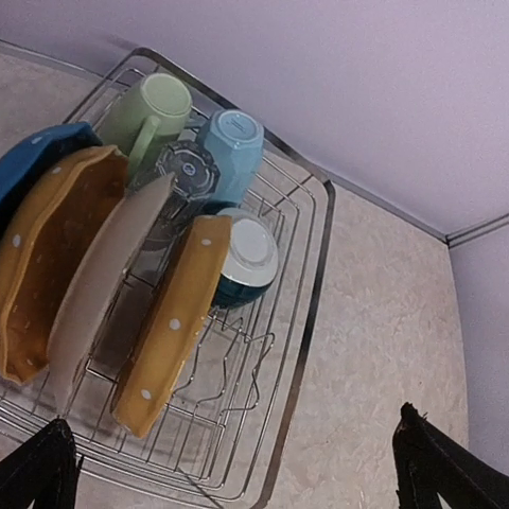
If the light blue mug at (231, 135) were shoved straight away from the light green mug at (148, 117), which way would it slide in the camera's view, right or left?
Right

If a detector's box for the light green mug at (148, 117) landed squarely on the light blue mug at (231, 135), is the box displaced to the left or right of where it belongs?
Right

